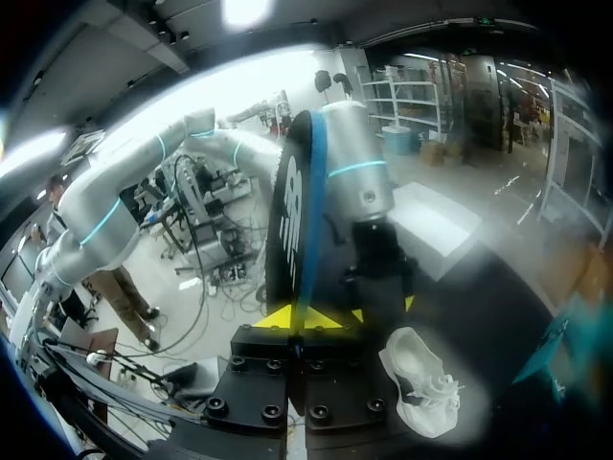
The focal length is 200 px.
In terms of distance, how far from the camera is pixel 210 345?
127.8 centimetres

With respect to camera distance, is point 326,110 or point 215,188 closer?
point 326,110

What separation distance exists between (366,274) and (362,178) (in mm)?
157

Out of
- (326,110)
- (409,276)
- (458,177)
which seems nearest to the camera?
(326,110)

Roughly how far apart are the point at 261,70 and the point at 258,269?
155.28 inches

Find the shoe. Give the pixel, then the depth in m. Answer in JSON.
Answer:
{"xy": [421, 379], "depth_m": 0.246}

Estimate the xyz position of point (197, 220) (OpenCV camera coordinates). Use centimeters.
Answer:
(-110.3, -11.0, 198.5)

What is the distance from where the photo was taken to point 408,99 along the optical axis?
291.0 centimetres

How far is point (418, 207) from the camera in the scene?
62.8 centimetres

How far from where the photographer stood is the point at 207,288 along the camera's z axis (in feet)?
5.838

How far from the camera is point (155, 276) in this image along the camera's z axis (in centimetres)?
217.1

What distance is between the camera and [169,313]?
5.281 ft

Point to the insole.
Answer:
[292,216]

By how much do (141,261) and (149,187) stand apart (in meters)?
1.359

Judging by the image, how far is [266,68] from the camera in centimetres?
318.2

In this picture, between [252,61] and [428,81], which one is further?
[252,61]

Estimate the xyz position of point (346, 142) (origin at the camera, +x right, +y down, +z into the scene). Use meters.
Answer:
(0.067, -0.129, 0.269)

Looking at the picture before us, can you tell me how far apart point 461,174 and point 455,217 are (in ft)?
9.073

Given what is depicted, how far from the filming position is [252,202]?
3046 millimetres
